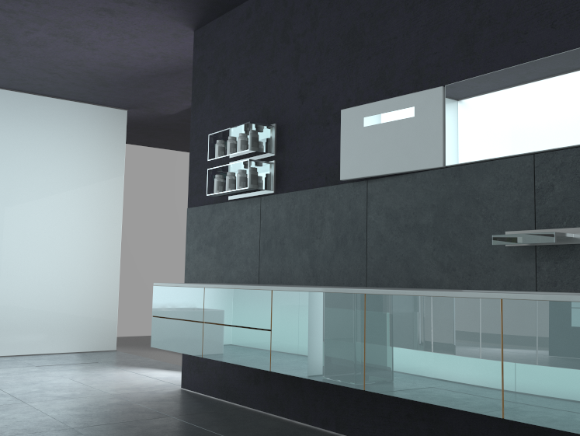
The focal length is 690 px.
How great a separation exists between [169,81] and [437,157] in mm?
5825

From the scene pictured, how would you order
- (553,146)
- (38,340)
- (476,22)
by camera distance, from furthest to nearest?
(38,340)
(476,22)
(553,146)

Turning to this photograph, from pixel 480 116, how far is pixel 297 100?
6.63 feet

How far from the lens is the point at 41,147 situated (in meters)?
10.3

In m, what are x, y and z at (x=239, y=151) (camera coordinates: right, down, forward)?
(-0.44, -0.59, 6.10)

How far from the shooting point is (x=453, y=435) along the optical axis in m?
4.22

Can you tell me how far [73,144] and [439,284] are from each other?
7.65 m

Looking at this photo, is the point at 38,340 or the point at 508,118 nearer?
the point at 508,118

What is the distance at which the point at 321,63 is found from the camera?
5569 millimetres

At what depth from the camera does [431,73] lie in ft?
15.0

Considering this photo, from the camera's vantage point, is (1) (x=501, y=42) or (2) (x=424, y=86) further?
(2) (x=424, y=86)

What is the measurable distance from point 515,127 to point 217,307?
2535 mm

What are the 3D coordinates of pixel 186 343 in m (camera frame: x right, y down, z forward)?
(-0.82, 1.00, 5.54)

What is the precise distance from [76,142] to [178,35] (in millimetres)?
3681

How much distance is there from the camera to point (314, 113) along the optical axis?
5611mm

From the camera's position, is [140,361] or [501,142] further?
[140,361]

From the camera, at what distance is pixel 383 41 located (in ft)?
16.3

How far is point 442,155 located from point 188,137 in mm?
9367

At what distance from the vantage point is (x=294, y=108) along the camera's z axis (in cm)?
584

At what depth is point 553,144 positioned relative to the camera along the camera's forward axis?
12.2 feet

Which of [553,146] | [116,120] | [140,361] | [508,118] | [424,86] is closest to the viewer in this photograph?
[553,146]

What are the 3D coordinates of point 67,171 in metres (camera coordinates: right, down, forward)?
(-3.34, -0.70, 10.47)

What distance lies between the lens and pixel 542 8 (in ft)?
12.7
